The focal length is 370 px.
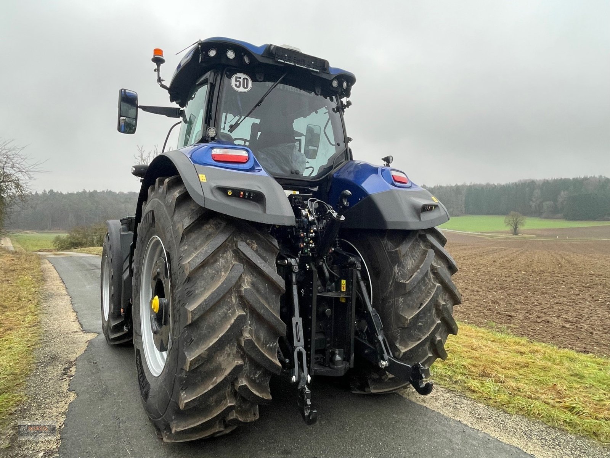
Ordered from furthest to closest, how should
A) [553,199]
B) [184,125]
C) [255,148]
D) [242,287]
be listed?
1. [553,199]
2. [184,125]
3. [255,148]
4. [242,287]

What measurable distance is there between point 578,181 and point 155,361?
9465 centimetres

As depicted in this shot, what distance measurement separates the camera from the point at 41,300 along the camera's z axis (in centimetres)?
688

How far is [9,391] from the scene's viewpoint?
2812mm

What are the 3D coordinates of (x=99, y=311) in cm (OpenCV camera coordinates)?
(-327, 131, 596)

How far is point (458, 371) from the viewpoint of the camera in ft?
10.5

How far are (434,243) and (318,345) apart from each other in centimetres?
106

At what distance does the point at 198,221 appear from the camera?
198cm

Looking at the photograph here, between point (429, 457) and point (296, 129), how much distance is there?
7.80 ft

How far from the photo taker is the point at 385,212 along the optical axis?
2.44m

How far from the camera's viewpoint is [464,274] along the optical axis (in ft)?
48.3

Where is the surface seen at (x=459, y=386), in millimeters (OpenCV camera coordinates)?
(1220, 1235, 2949)

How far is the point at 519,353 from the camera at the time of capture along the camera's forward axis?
4004 millimetres

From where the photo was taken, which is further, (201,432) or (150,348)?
(150,348)

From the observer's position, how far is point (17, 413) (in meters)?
2.50

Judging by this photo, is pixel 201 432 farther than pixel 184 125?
No

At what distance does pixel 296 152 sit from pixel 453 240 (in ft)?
167

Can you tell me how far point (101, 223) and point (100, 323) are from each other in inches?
1254

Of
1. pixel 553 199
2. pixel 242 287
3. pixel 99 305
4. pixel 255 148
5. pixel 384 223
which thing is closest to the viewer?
pixel 242 287

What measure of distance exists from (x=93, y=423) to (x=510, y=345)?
13.8 feet

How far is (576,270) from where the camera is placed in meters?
17.5

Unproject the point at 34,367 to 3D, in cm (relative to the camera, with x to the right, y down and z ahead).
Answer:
(-243, 124, 336)

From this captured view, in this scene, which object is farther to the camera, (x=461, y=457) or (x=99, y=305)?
(x=99, y=305)
